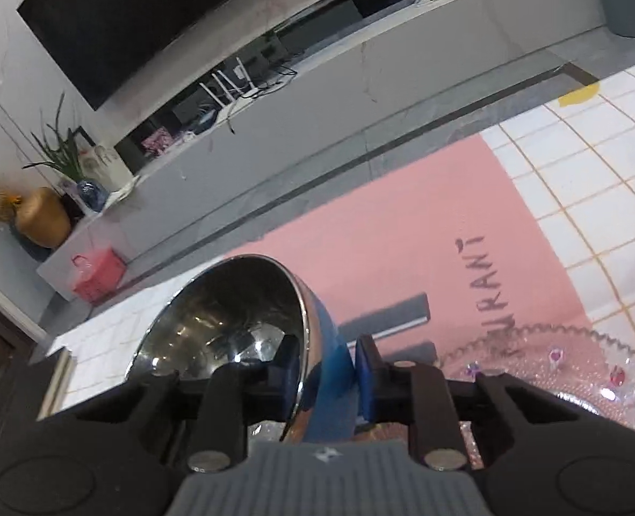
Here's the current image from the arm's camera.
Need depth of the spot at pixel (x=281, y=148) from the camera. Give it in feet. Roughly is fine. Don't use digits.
Five feet

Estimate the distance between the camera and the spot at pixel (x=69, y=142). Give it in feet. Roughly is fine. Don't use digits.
Five feet

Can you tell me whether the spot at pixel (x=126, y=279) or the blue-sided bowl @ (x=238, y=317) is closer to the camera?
The blue-sided bowl @ (x=238, y=317)

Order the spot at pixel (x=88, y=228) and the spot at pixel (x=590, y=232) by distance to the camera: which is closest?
The spot at pixel (x=590, y=232)

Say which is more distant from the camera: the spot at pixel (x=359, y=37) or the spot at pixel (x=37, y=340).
The spot at pixel (x=37, y=340)

